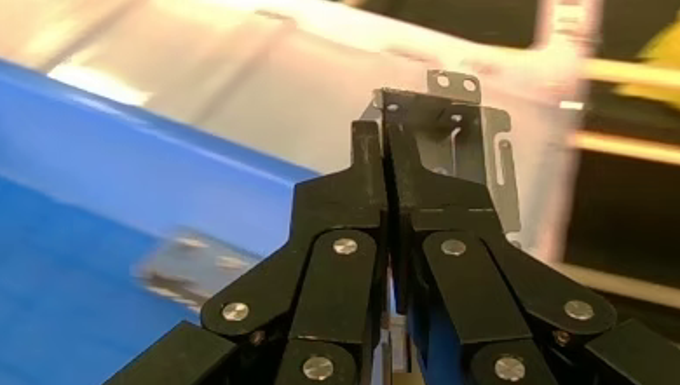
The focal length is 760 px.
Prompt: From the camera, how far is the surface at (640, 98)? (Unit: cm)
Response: 101.8

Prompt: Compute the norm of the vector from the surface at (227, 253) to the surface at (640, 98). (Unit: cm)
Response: 80.2

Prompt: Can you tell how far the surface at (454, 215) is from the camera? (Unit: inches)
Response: 5.3

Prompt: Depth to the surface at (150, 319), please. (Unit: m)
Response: 0.364

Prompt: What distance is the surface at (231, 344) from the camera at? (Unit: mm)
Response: 100

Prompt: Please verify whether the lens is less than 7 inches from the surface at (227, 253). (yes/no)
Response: No

